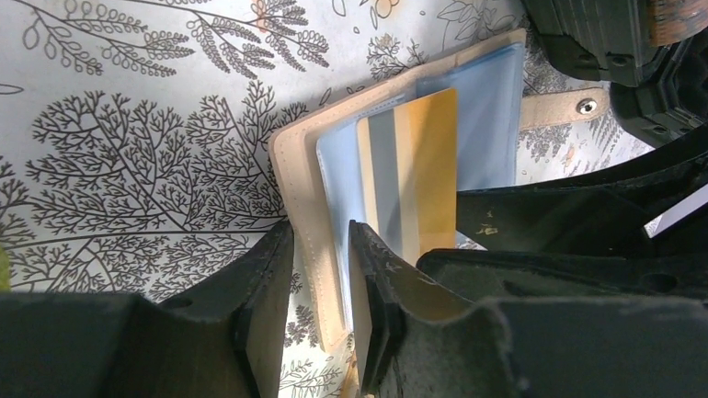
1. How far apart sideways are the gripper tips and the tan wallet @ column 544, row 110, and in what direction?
Best guess: 14.2 cm right.
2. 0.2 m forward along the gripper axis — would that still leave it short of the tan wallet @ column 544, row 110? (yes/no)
No
